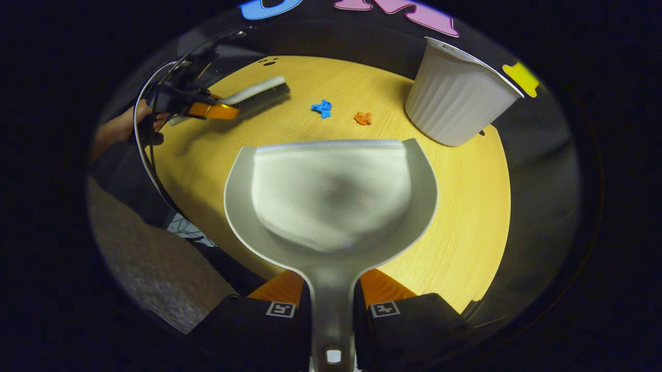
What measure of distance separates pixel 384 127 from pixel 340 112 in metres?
0.104

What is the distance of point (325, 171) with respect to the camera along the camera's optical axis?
0.184 meters

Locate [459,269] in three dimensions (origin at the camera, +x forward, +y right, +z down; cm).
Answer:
(19.9, 23.0, 16.3)

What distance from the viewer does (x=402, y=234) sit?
0.135 m

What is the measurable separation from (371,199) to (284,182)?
0.323 feet

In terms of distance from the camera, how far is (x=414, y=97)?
28.2 cm

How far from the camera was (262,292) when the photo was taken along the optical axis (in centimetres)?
8.4

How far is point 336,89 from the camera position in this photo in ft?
1.208

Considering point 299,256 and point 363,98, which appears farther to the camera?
point 363,98

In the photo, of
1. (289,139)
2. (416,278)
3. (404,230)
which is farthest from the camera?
(289,139)

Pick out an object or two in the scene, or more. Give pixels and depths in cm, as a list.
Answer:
- white dustpan (331, 196): 17.6 cm
- bin (455, 98): 18.2 cm
- broom (256, 95): 25.2 cm

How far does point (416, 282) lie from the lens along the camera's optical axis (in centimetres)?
19.9

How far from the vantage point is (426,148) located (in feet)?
1.008

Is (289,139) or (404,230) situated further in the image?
(289,139)

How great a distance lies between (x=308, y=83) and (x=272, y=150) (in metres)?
0.349

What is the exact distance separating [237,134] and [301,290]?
1.179 feet

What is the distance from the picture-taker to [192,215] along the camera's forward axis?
24.1 cm

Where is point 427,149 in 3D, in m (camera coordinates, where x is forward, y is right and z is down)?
(0.307, 0.208, -0.101)
